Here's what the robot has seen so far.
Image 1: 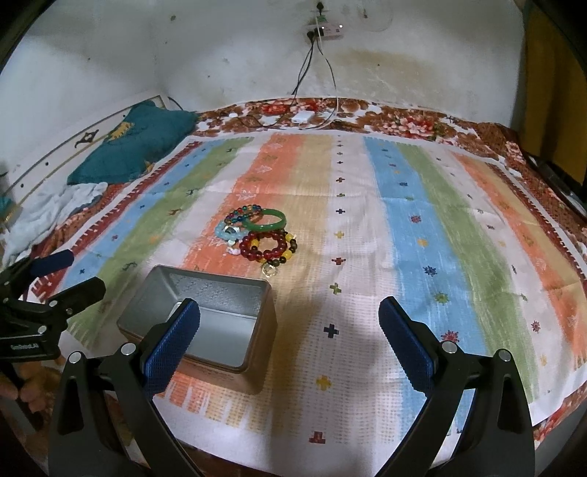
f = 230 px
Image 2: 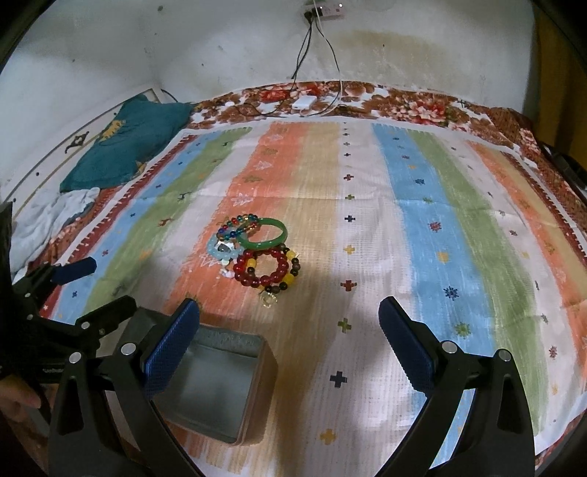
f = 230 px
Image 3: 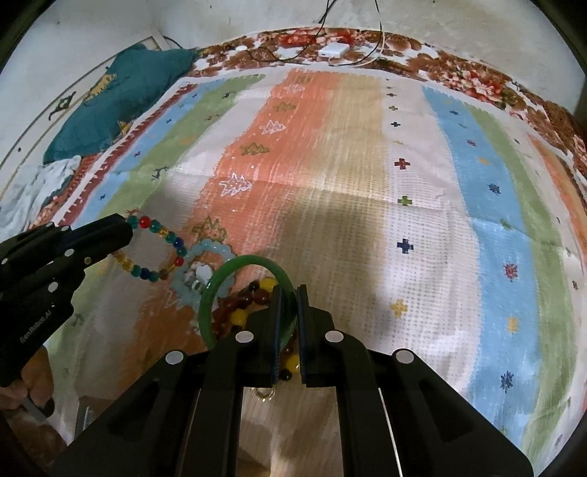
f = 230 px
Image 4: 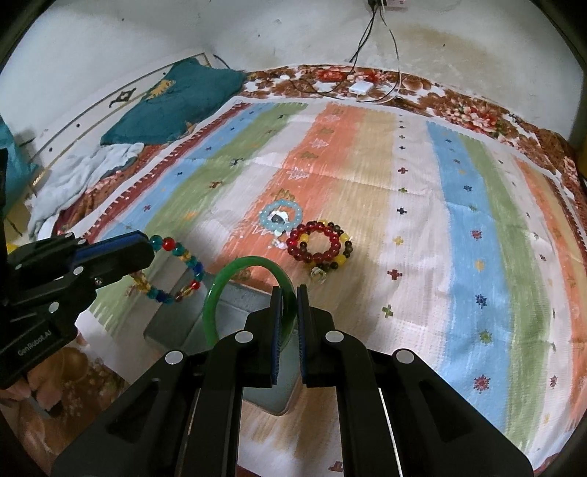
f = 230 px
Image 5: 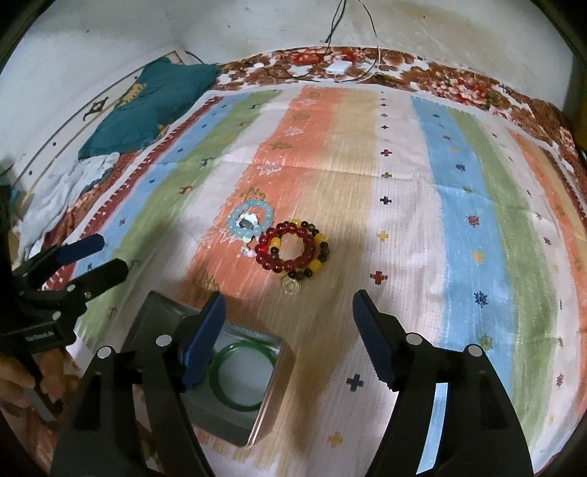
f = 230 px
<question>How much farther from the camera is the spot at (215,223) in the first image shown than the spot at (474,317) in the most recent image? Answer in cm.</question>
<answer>21.0</answer>
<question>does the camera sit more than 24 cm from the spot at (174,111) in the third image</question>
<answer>yes</answer>
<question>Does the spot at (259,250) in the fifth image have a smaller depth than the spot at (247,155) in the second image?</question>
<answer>yes</answer>
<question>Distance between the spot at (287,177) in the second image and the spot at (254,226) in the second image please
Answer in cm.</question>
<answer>15.6</answer>
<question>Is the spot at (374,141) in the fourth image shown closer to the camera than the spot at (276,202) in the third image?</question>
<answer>no</answer>
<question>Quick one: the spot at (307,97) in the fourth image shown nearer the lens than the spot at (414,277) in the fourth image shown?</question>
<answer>no</answer>
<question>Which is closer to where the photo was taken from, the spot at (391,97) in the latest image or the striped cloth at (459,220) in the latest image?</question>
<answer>striped cloth at (459,220) in the latest image</answer>
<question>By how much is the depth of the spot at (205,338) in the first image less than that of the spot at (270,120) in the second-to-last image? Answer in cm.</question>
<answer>35.6</answer>
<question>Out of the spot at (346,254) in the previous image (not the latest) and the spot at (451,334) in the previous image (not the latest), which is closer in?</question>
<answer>spot at (451,334) in the previous image (not the latest)</answer>
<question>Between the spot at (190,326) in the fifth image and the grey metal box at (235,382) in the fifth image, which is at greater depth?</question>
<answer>grey metal box at (235,382) in the fifth image</answer>
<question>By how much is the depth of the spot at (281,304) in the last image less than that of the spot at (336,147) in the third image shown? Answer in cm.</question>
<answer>4.1</answer>
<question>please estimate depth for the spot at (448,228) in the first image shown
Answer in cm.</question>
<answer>33.9</answer>
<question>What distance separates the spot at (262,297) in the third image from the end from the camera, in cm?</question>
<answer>17.5</answer>
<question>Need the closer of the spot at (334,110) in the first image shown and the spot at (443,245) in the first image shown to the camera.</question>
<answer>spot at (443,245) in the first image shown</answer>
